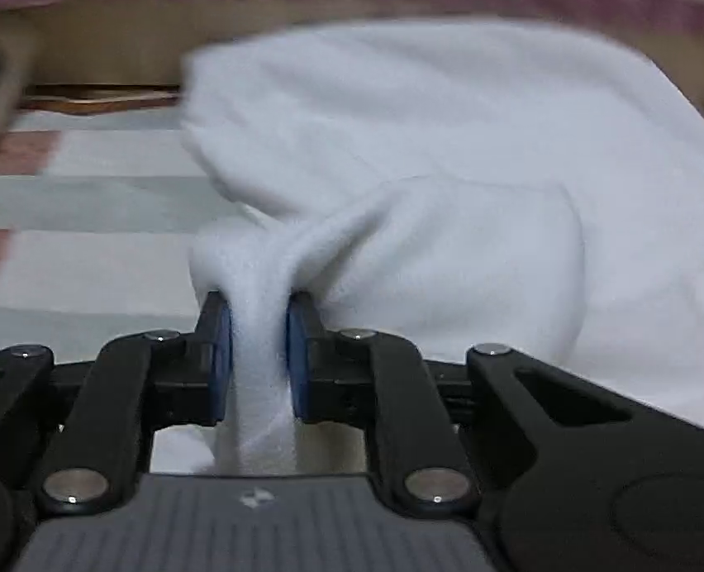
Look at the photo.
<question>Camera distance of the point at (640, 169)? Give it in inches. Roughly is fine. Answer in JSON.</question>
<answer>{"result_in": 18}</answer>
<question>Please tell me the depth of the point at (5, 262) as seen from the camera. Give it in inches. Roughly is fine. Answer in JSON.</question>
<answer>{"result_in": 14}</answer>
<question>What margin of depth does the point at (596, 11) have over the point at (700, 284)? Give it in inches. Roughly is fine. Answer in JSON.</question>
<answer>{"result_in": 5}</answer>
